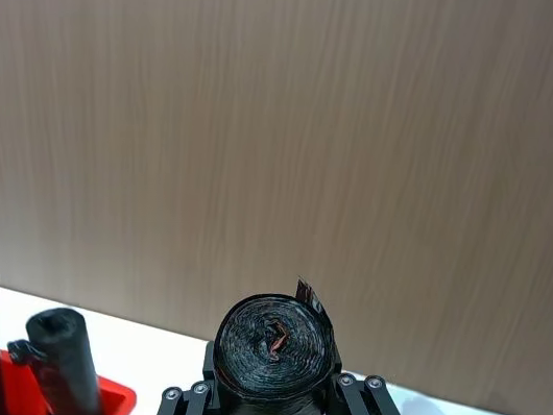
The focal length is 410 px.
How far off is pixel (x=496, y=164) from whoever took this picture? 41.9 centimeters.
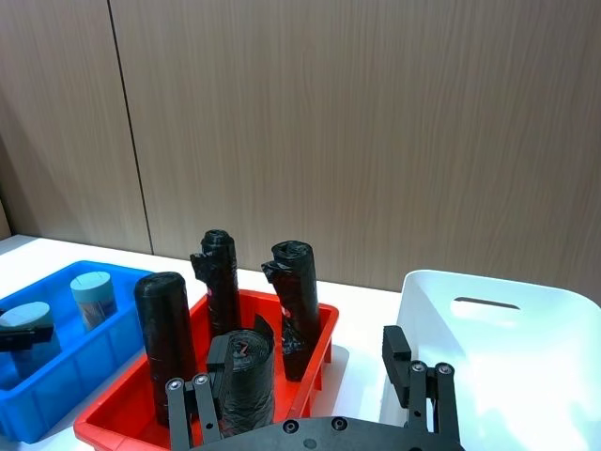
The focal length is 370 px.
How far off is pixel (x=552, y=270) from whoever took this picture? 53.8 centimeters.
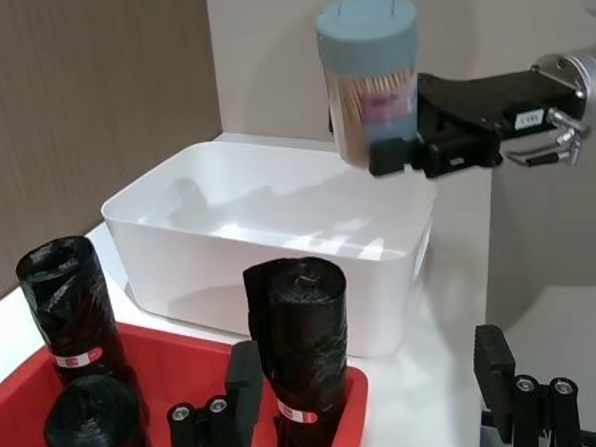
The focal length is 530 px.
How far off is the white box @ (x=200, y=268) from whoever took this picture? 47.5 centimeters.
